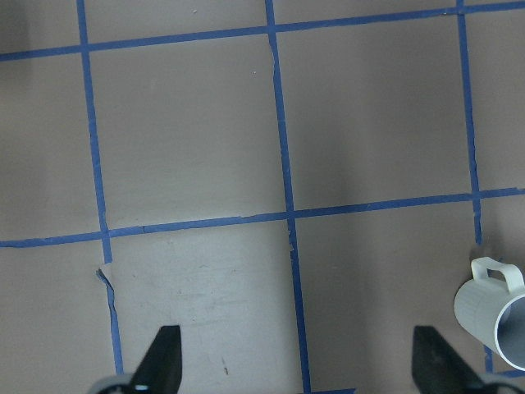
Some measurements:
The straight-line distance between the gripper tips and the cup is 36.0 cm.
